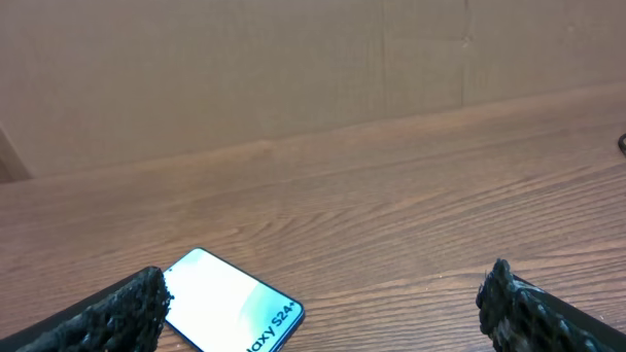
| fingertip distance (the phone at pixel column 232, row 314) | 22.6 centimeters |
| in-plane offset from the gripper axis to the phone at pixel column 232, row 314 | left: 8.4 centimeters, down: 16.6 centimeters |
